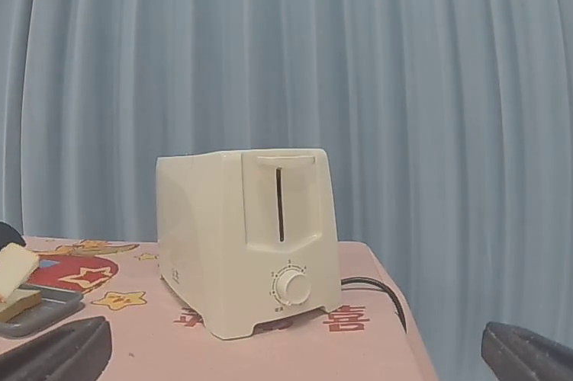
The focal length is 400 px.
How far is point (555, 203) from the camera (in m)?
1.123
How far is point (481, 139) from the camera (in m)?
1.163
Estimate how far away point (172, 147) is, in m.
1.210
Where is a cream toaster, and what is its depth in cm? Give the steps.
Position in the image: (246, 219)
Endpoints: (240, 150), (254, 329)
Apparent size = √((254 - 240)² + (329 - 150)²) = 180 px
Actual size ≈ 15.4 cm
Distance from the camera = focal length × actual size / apparent size = 400 × 15.4 / 180 = 34.2 cm
